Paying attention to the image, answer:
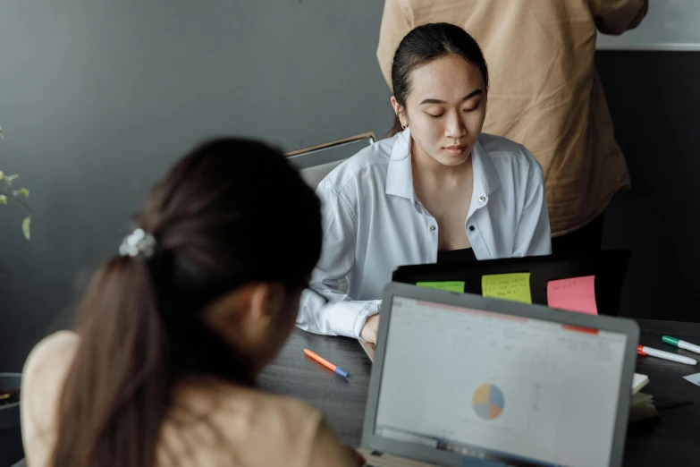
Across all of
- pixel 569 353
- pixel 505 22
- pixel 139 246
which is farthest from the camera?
pixel 505 22

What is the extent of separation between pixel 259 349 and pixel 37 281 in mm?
2075

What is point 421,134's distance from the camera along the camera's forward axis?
1662 mm

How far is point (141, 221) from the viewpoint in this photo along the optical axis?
79 cm

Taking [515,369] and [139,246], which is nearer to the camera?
[139,246]

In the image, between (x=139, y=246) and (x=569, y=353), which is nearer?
(x=139, y=246)

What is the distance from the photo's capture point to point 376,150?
176 cm

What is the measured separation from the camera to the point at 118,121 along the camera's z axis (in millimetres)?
2637

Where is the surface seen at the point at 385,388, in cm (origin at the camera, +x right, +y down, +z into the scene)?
(5, 20, 101)

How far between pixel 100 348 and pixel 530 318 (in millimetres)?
496

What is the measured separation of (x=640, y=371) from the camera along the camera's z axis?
1.35 m

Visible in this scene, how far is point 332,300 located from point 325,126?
1256mm

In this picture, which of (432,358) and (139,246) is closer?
(139,246)

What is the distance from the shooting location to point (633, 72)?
8.52 feet

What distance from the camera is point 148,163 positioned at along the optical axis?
2678 millimetres

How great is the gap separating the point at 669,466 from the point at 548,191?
120cm

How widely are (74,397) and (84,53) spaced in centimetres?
205

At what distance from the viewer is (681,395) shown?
1271mm

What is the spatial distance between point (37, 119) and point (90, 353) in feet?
6.77

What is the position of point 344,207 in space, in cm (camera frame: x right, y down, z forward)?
(-1, -6, 167)

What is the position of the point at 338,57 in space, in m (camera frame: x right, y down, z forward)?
(-0.04, -0.59, 2.60)

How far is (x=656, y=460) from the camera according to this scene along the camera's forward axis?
1082 millimetres

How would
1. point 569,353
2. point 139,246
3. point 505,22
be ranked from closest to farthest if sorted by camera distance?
point 139,246
point 569,353
point 505,22
